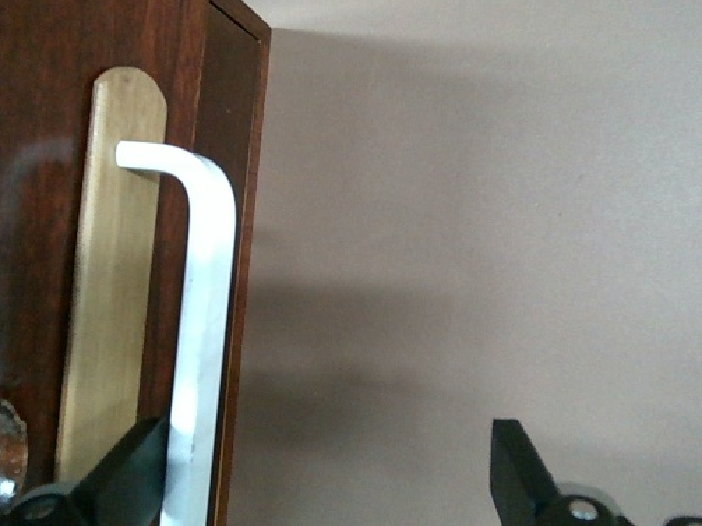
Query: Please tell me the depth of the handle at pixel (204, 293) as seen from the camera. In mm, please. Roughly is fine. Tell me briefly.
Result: 133mm or so.
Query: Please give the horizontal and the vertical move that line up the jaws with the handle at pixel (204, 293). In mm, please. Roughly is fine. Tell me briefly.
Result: 29mm left and 52mm up, then it's aligned.
